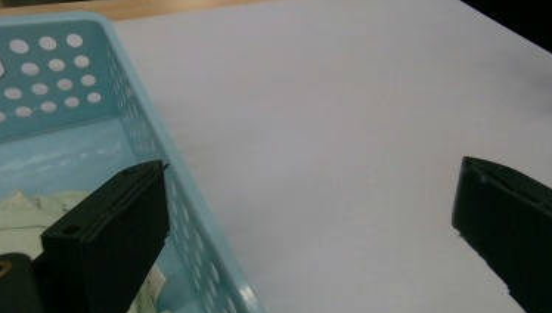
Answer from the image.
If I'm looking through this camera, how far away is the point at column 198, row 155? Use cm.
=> The camera is 25.2 cm from the point at column 198, row 155.
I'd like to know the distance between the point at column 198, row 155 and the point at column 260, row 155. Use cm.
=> Straight line: 4.9 cm.
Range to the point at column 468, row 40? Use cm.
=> I'd say 46.5 cm.
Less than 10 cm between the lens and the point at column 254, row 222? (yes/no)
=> no
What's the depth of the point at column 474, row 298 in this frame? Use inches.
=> Approximately 8.3 in.
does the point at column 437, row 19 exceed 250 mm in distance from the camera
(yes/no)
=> yes
